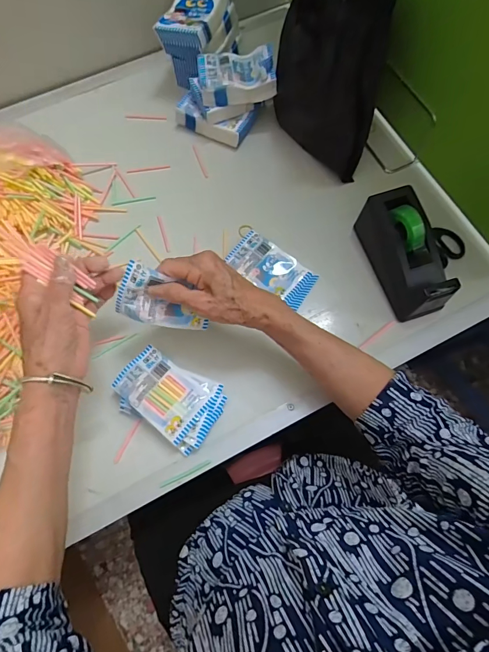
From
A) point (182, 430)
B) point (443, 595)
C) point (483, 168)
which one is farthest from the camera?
point (483, 168)

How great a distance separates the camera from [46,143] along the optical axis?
503mm

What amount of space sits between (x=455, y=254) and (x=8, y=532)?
0.569 m

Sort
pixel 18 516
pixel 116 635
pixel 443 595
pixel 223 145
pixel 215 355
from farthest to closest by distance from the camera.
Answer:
pixel 116 635 → pixel 223 145 → pixel 215 355 → pixel 18 516 → pixel 443 595

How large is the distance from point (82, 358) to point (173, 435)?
12.6 centimetres

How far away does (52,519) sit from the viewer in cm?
30.9

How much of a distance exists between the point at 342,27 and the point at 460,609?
0.497 metres

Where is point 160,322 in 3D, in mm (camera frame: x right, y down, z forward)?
(-90, -3, 395)

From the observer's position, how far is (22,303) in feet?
1.086

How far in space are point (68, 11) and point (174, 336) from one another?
609mm

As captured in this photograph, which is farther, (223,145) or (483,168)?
(483,168)

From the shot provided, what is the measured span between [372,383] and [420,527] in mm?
125

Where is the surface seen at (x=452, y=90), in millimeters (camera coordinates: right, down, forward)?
(407, -460, 717)

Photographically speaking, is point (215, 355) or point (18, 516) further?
point (215, 355)

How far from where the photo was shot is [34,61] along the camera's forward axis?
64.4cm

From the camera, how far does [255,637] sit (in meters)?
0.251

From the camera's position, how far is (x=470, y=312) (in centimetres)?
46.7

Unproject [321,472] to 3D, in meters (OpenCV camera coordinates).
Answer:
(0.101, 0.195, 0.486)

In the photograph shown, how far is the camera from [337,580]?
0.276 metres

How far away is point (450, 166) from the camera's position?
0.753m

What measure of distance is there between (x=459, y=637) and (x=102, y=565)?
3.214ft

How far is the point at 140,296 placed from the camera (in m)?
0.380
